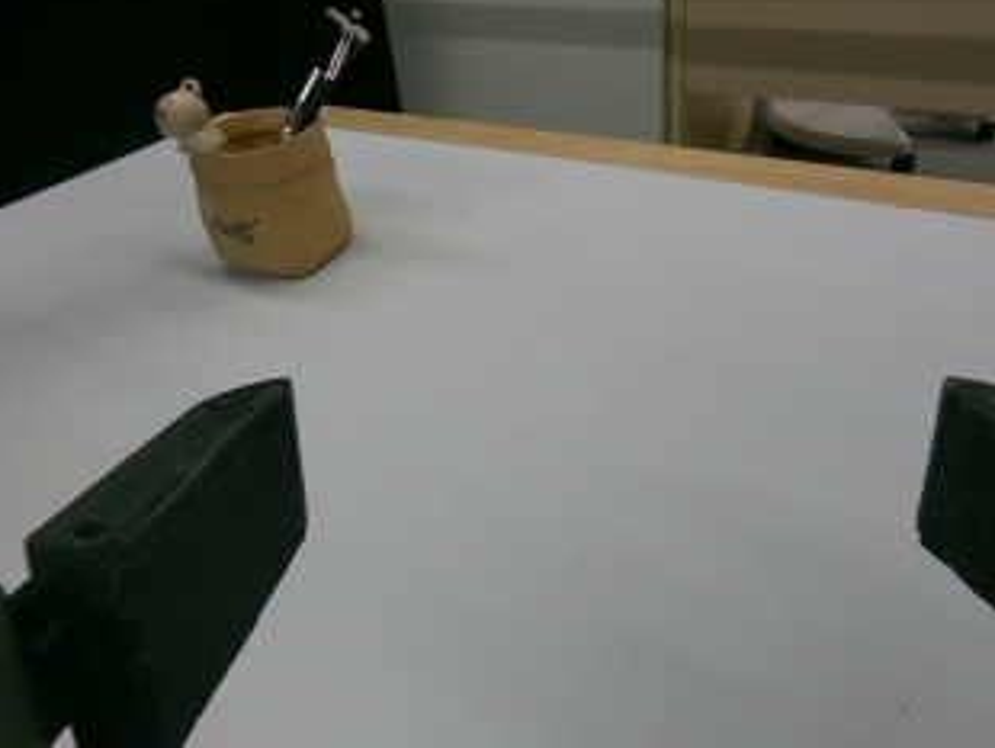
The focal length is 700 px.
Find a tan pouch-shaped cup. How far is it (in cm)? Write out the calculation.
Pixel: (271, 203)
Opposite edges: (200, 214), (336, 174)
Size in the image = √((336 − 200)² + (214 − 174)²) = 142 px
Actual size ≈ 7.9 cm
Distance = focal length × actual size ÷ size in the image = 700 × 7.9 ÷ 142 = 38.9 cm
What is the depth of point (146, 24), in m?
1.110
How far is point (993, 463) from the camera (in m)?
0.083
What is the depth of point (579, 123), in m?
1.627
